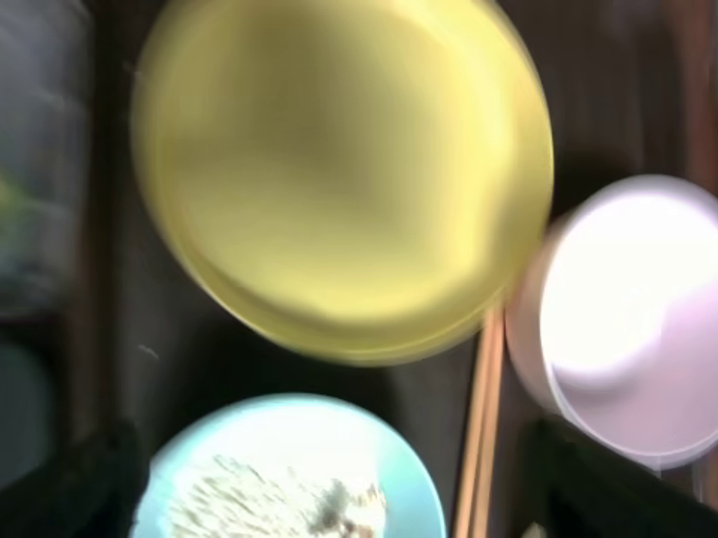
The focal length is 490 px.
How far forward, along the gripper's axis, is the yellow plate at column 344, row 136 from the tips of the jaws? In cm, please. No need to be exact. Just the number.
16

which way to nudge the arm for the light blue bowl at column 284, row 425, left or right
left

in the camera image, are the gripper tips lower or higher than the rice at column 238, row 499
Higher

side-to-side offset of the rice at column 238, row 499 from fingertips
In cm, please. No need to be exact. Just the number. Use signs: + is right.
-4

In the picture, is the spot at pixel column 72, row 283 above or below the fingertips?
Above

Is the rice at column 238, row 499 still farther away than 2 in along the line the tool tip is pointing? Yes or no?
Yes

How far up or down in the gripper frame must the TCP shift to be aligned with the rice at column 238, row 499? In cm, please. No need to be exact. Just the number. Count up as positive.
-11

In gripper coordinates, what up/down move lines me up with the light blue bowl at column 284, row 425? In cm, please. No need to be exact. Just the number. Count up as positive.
-8

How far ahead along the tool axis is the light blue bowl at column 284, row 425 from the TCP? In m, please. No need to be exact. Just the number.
0.09

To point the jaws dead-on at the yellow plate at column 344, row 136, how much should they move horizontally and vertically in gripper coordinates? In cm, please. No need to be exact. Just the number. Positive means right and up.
[1, 3]

